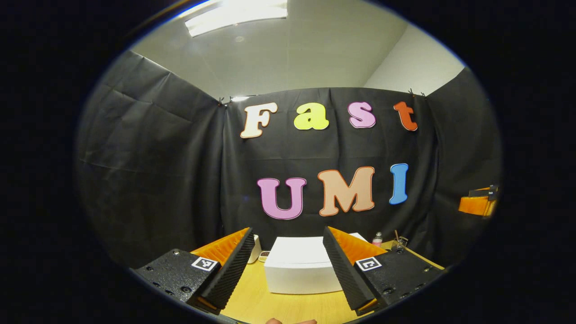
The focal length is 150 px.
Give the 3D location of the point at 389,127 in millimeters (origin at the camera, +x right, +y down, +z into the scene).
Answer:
(670, -276, 738)

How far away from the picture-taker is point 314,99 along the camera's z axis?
899mm

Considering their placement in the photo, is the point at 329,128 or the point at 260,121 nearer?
the point at 329,128

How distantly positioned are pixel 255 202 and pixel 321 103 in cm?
85.5

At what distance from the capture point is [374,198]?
704 millimetres

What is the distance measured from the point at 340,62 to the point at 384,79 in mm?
693

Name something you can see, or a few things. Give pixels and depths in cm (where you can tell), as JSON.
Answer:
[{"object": "small white gadget", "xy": [255, 248]}, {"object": "wooden table", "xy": [279, 308]}, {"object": "white microwave oven", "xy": [300, 269], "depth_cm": 34.8}, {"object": "little bottle", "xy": [378, 239], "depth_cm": 64.1}]

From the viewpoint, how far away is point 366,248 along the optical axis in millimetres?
87

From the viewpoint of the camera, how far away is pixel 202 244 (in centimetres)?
62.1

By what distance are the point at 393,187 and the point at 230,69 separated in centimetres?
215.6

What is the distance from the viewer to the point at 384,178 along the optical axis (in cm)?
70.4

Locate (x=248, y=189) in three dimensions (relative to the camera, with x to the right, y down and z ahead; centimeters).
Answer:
(-24.6, 17.9, 87.8)

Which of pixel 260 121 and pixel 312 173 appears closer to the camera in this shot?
pixel 312 173

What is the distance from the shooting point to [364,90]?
2.747 ft

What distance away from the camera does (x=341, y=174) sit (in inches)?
29.72

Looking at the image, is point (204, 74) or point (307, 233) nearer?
point (307, 233)

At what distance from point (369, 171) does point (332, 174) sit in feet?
0.73

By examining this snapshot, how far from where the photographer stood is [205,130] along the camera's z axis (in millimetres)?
833
